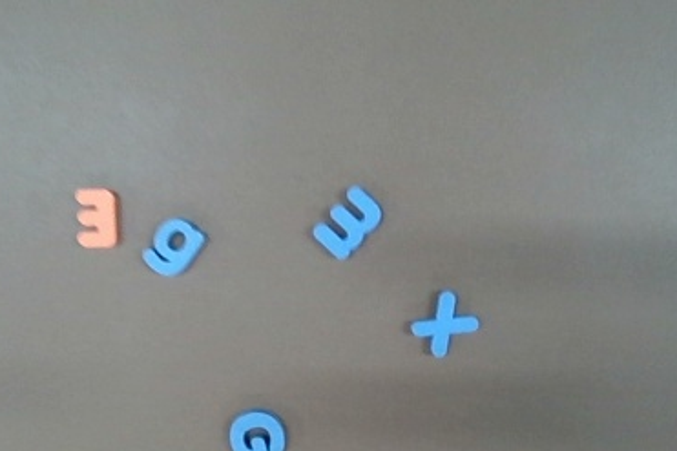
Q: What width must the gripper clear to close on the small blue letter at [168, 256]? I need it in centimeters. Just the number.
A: 2.5
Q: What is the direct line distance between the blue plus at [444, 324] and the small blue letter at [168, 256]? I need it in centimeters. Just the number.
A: 16.0
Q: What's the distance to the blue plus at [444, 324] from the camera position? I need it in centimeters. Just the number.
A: 40.4
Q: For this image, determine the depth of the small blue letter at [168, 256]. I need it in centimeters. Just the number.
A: 39.7
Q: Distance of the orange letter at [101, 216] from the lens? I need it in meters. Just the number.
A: 0.394
